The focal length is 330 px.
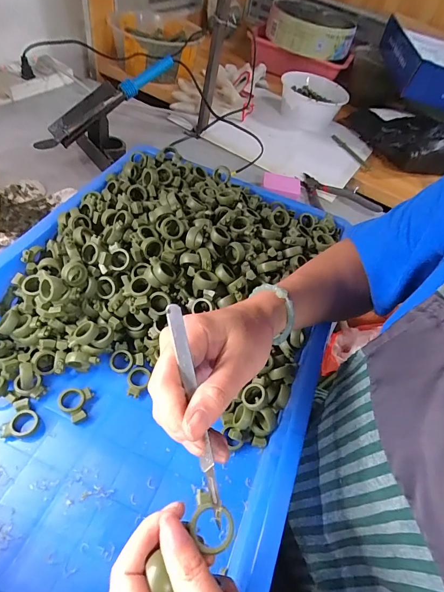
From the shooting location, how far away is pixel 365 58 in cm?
99.2

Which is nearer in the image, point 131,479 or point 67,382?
point 131,479

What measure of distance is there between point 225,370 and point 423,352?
129 mm

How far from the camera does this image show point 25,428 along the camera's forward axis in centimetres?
32.9

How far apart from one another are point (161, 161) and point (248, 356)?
40.5 centimetres

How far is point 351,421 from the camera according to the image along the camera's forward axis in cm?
26.1

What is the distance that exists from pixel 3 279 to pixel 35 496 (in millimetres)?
228

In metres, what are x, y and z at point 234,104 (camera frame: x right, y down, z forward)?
(0.032, -0.480, 0.851)

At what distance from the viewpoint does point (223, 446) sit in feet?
0.688

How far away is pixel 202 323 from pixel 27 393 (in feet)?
0.795

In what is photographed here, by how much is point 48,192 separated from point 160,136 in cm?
33.6

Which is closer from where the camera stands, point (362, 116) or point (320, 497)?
point (320, 497)

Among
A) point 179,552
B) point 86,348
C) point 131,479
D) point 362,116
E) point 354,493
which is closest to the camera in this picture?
point 179,552

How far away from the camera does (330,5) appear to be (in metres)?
1.114

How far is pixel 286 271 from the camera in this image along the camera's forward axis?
16.35 inches

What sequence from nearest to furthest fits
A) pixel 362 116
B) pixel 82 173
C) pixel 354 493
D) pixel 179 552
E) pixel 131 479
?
pixel 179 552, pixel 354 493, pixel 131 479, pixel 82 173, pixel 362 116

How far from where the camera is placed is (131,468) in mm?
326

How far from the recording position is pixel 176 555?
18.2 centimetres

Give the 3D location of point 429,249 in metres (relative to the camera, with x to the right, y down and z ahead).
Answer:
(0.163, -0.036, 0.264)

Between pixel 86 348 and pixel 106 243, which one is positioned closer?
pixel 86 348

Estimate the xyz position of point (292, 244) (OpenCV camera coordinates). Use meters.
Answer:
(0.092, -0.067, 0.440)

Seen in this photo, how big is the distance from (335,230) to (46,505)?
475 mm

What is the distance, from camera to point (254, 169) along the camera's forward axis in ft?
2.359
